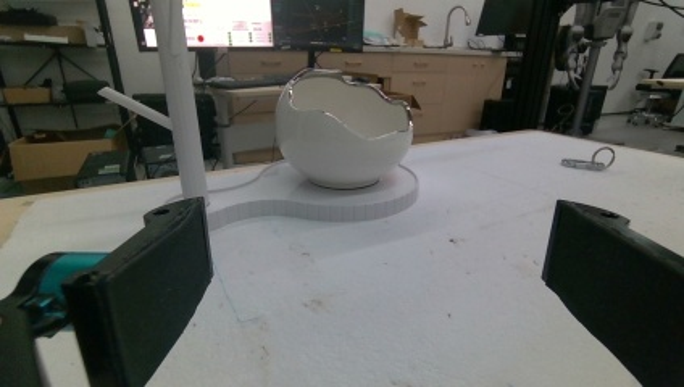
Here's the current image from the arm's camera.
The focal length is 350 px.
farthest of the surface at (386, 307) and the bowl near (344, 131): The bowl near (344, 131).
farthest of the surface at (44, 107) and the surface at (71, 242): The surface at (44, 107).
farthest of the surface at (437, 91) and the surface at (505, 350): The surface at (437, 91).
farthest of the surface at (452, 179) and the surface at (33, 234): The surface at (452, 179).
3D dist the bowl near (344, 131) to the surface at (505, 350): 19.2 centimetres.
Distance (the surface at (44, 107), the surface at (33, 234)): 282.4 centimetres.
